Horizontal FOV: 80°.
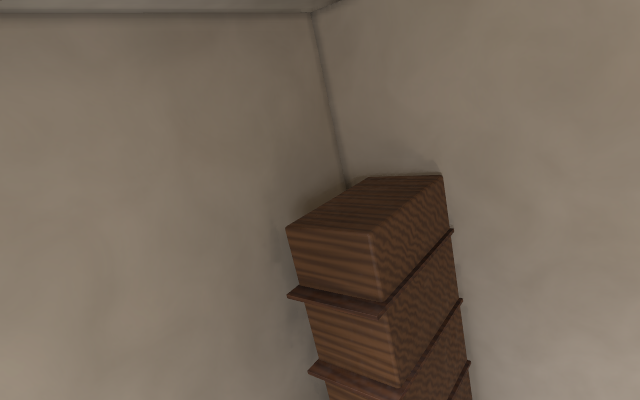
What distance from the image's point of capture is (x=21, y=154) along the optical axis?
1095 millimetres

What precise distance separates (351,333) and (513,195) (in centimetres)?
95.0

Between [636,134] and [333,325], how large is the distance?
53.67 inches

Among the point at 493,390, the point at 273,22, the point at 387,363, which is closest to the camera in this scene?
the point at 387,363

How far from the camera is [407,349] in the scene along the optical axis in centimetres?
158.0

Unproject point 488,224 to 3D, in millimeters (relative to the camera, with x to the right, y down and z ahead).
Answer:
(813, 118, 1854)

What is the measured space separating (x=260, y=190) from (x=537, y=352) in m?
1.60

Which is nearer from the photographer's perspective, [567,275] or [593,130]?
[593,130]

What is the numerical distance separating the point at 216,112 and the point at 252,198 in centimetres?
40.7

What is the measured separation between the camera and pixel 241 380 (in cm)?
171.6

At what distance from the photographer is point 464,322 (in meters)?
2.14

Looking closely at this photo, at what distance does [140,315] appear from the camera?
1363 millimetres

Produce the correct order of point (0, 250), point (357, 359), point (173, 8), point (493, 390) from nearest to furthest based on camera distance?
point (0, 250), point (173, 8), point (357, 359), point (493, 390)

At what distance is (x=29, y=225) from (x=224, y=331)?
84.0cm

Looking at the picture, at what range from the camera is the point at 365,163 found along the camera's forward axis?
7.099 feet

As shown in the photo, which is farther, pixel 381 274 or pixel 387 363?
pixel 387 363

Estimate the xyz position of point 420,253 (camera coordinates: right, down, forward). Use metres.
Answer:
(0.435, 0.231, 1.662)

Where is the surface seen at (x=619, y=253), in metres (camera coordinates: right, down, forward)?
(1.218, 0.218, 1.562)

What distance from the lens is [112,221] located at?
4.222ft

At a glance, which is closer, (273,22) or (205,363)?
(205,363)

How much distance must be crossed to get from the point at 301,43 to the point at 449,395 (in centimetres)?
194.7

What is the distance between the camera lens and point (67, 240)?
3.892ft

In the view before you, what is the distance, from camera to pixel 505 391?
6.999 feet
